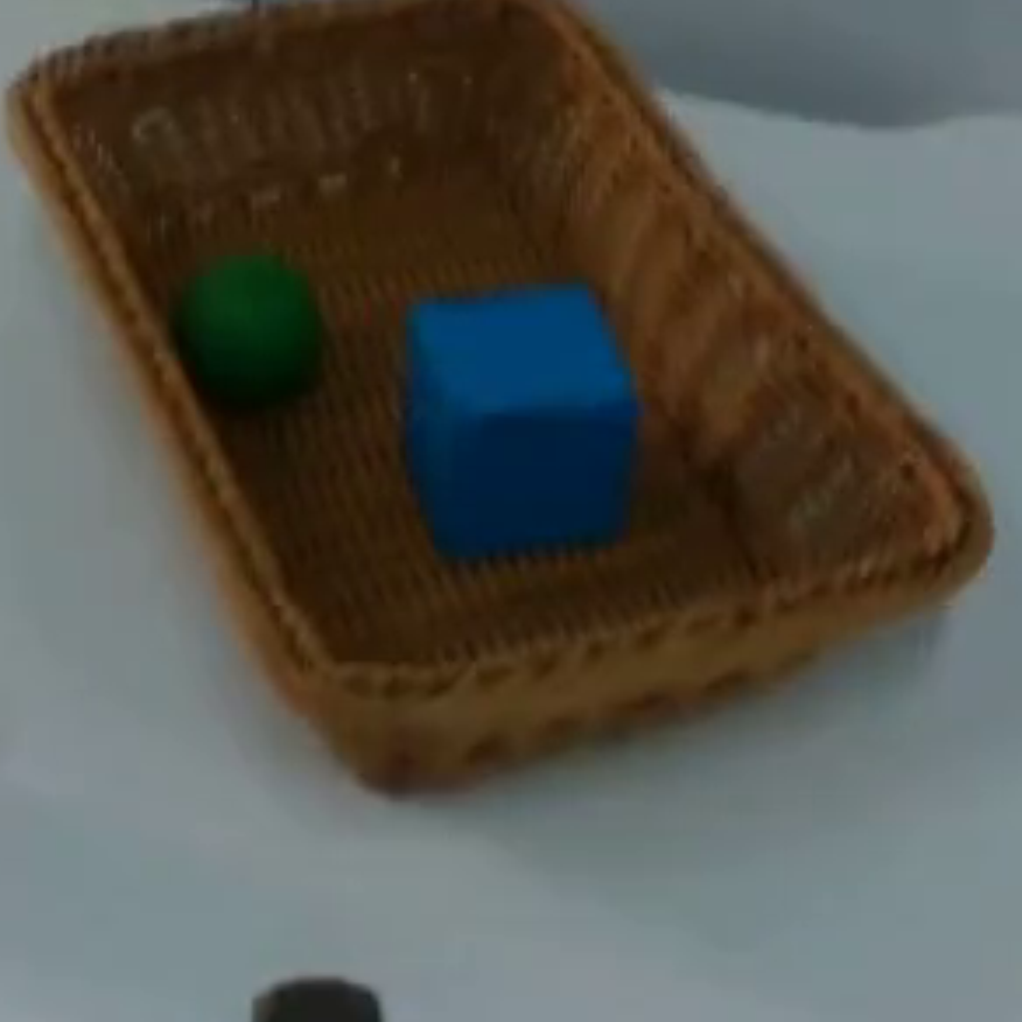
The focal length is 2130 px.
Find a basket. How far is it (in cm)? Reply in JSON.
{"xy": [428, 141], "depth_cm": 70.3}
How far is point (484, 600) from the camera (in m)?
0.57
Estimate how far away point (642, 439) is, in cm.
61.5
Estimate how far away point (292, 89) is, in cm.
67.6
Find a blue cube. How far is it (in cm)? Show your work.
Location: (523, 407)
Opposite edges: (505, 291), (537, 548)
Size in pixels = √((537 - 505)² + (548 - 291)²) = 259 px
Physical size ≈ 7.0 cm
Depth = focal length × physical size / size in pixels = 2130 × 7.0 / 259 = 57.6 cm
